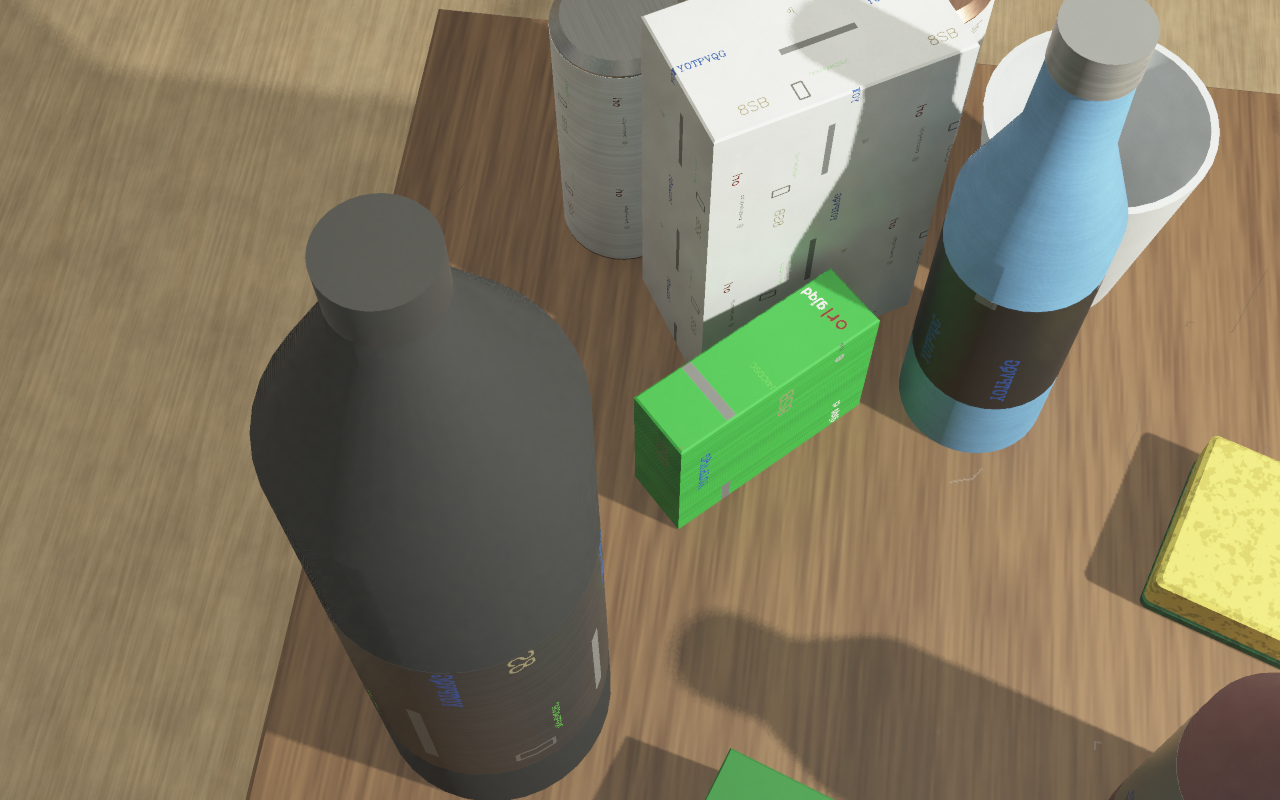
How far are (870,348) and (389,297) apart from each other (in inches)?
12.77

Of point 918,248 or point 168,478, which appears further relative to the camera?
point 168,478

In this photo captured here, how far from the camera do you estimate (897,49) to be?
0.546 metres

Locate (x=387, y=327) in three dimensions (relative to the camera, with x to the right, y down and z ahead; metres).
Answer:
(-0.054, -0.016, 0.347)

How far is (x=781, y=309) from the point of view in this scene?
2.025ft

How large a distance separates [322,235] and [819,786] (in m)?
0.341

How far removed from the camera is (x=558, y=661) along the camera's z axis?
0.496 m

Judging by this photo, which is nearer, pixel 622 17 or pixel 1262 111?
pixel 622 17

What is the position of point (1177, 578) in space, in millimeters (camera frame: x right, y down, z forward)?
(204, 68, 615)

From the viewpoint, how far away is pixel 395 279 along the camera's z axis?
1.128 ft

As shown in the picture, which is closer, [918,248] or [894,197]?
[894,197]

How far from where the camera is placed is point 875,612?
0.637m

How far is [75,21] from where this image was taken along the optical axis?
1769mm

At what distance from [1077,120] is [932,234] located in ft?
0.732

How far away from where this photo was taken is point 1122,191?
0.541m

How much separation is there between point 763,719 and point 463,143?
11.74 inches

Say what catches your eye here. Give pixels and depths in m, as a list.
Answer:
- bottle (1029, 237): 0.536 m
- can (600, 119): 0.620 m

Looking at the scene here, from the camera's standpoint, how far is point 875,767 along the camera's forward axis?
0.609m
